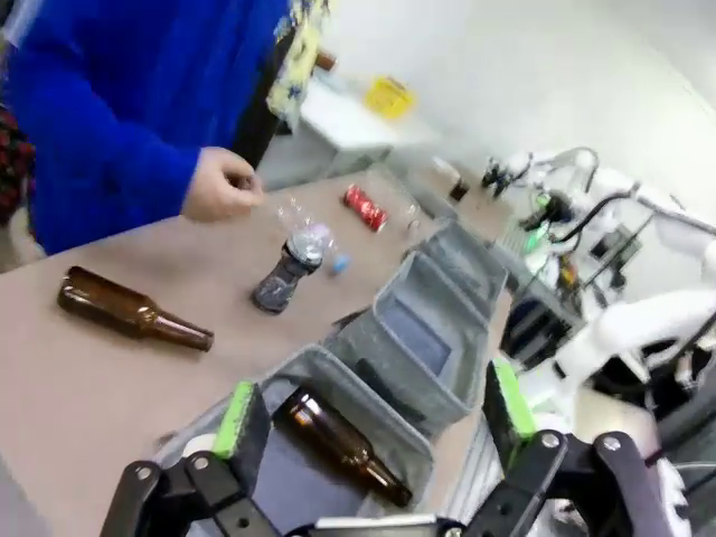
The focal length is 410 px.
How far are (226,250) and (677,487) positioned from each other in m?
1.695

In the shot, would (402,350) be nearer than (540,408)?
Yes

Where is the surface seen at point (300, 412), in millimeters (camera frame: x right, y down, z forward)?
(-67, 160, 452)

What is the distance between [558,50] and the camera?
2.586 metres

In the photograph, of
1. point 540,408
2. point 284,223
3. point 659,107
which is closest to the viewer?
point 284,223

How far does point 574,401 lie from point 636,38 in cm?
294.7

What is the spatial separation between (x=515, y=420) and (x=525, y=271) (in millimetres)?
1988

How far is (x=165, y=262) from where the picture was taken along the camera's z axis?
54.2 cm

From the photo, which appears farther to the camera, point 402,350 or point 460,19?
point 460,19

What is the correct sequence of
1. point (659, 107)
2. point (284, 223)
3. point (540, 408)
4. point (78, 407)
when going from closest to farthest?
point (78, 407) → point (284, 223) → point (540, 408) → point (659, 107)

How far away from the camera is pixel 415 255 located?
0.756 meters

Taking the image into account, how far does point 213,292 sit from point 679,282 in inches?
145.74

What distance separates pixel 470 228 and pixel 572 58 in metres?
1.971

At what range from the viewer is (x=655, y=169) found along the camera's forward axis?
102.72 inches

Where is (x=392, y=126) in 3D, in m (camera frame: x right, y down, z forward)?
(0.200, -0.864, 2.268)

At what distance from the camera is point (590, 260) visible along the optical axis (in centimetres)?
242.5

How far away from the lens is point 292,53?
1.031 m

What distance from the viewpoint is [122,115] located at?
469mm

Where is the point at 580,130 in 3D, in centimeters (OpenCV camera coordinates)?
(177.1, -115.0, 276.4)

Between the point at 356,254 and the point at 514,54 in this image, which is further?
the point at 514,54

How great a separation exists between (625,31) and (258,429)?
141.49 inches

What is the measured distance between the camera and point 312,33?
1057mm

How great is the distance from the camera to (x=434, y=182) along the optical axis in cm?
211.1
